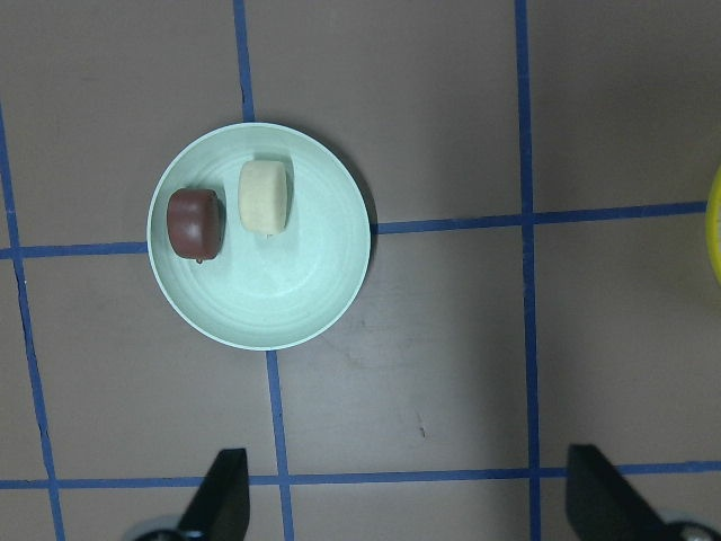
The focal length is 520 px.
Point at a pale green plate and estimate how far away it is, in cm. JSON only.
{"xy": [272, 292], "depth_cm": 48.7}
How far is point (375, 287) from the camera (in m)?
0.48
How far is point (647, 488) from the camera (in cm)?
48.8
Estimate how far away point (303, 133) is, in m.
0.44
